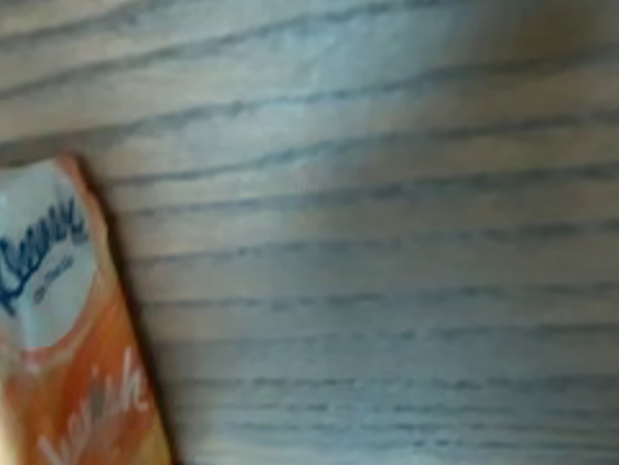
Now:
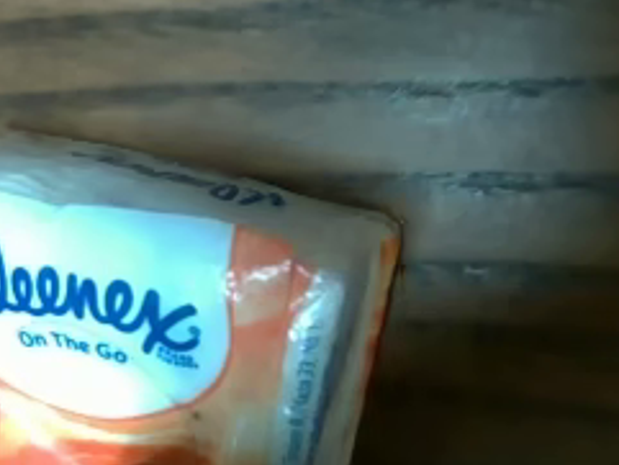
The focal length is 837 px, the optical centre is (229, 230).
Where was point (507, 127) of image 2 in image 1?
out of view
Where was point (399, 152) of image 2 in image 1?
out of view
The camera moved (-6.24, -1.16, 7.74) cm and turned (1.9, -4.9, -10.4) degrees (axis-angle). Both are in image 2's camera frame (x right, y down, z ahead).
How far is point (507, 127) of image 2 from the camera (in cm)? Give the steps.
Match in image 1: out of view, so can't triangulate
Estimated depth ≈ 8.5 cm
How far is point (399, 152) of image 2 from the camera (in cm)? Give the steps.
Match in image 1: out of view, so can't triangulate
Estimated depth ≈ 8.9 cm
